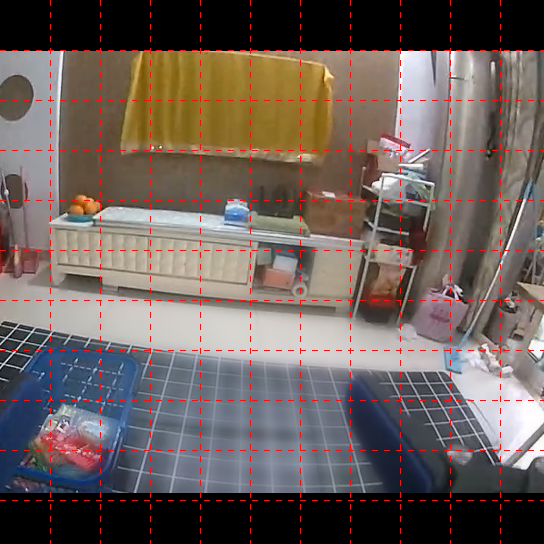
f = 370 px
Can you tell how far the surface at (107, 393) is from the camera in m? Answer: Around 0.546 m.
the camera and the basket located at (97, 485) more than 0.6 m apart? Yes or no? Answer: No.
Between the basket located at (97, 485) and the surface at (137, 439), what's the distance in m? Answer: They're about 0.222 m apart.
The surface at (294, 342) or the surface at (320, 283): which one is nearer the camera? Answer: The surface at (294, 342), I think.
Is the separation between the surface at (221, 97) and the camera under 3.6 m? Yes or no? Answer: Yes.
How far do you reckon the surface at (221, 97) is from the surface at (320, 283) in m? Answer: They're about 1.182 m apart.
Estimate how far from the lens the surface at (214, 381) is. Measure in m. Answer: That's 0.718 m.
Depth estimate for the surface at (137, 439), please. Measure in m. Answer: 0.528 m, roughly.
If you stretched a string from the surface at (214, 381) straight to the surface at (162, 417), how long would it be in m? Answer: Just about 0.151 m.
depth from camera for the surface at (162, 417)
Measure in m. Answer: It's roughly 0.591 m from the lens.
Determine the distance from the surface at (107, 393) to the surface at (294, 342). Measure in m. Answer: Somewhere around 1.261 m.
